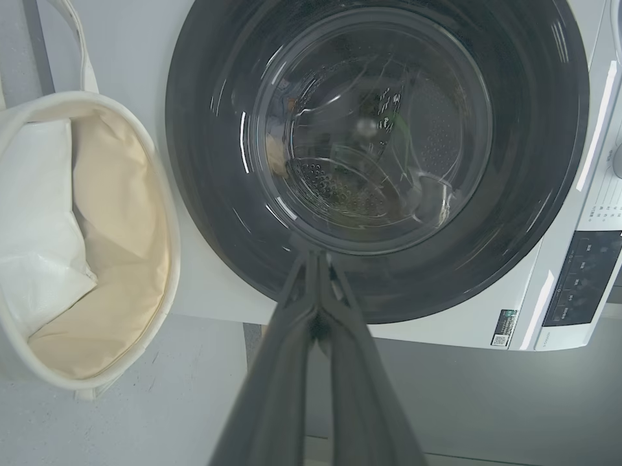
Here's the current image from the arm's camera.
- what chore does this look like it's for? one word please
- laundry
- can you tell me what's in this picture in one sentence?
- a gripper is pointed at the round, dark-rimmed door of a white front-loading washing machine, with a cream basket holding something white off to the left.
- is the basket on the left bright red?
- no, it's a cream or off-white color.
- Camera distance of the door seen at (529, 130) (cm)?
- ~35.0 centimeters
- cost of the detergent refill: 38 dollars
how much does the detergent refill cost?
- it costs 38 dollars.
